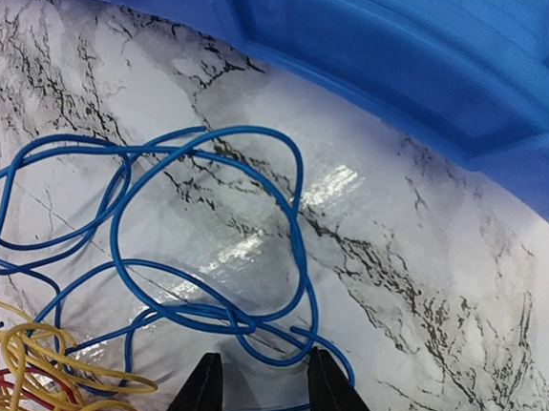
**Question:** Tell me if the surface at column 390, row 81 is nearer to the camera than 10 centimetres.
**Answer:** yes

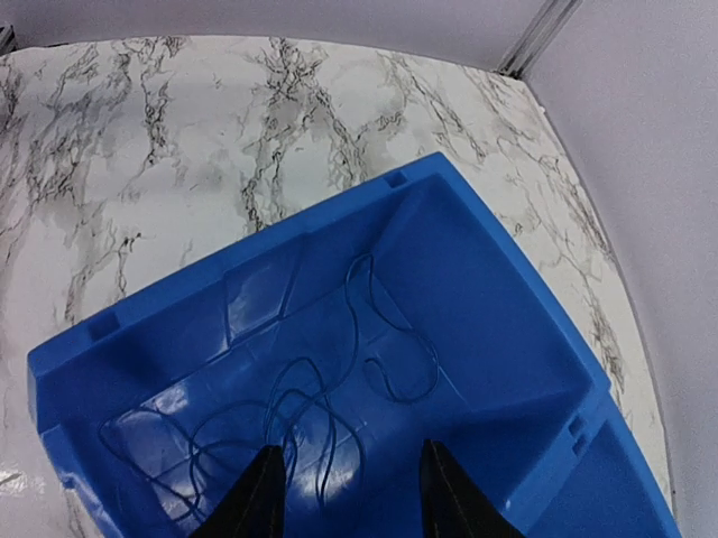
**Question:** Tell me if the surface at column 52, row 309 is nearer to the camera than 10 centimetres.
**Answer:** no

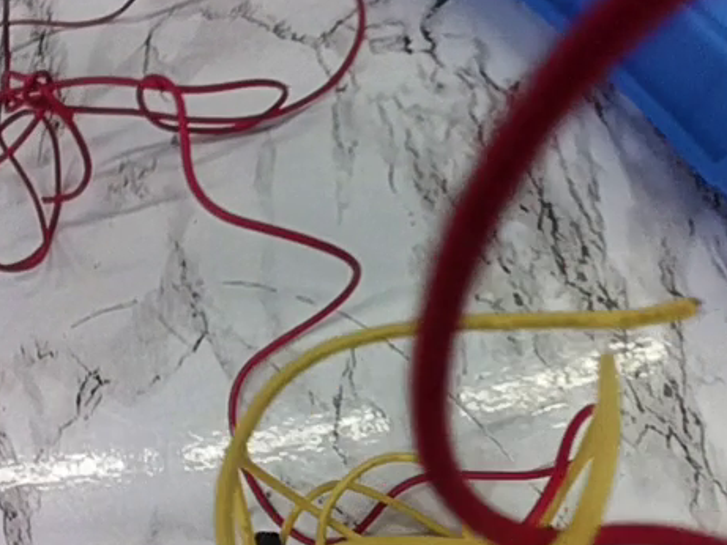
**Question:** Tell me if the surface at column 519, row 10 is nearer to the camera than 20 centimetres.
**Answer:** yes

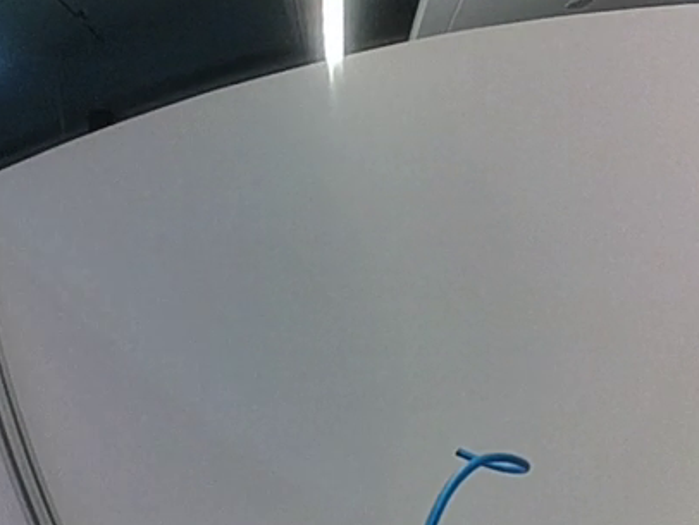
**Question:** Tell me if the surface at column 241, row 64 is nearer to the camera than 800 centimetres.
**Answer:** yes

